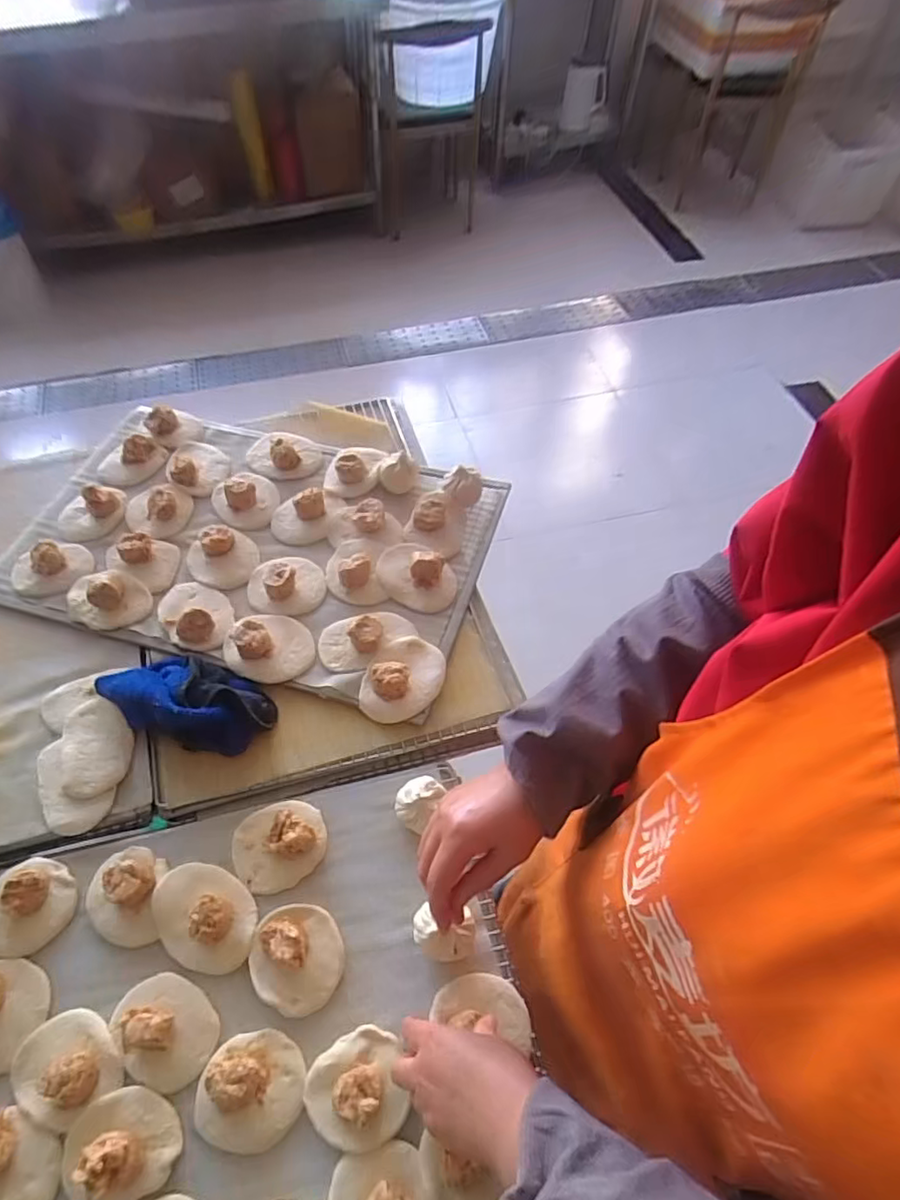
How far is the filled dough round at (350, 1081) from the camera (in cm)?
48.1
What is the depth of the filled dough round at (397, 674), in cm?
65.5
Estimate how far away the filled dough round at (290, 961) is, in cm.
53.0
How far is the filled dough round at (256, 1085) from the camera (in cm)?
48.3
